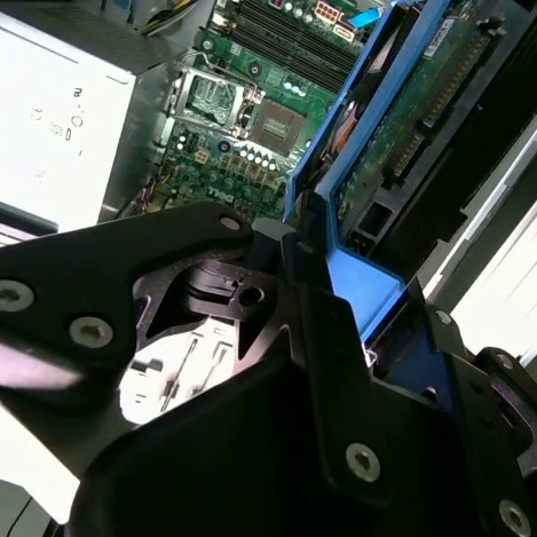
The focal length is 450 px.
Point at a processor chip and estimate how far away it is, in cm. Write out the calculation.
Location: (278, 125)
Edge pixels: (267, 147), (285, 107)
Size in the image = sqrt((285 - 267)^2 + (147 - 107)^2) = 44 px
Real size: about 3.9 cm
Depth = focal length * real size / size in the image = 450 * 3.9 / 44 = 39.9 cm
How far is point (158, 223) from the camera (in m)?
0.097
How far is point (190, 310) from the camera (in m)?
0.106
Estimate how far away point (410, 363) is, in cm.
12.1
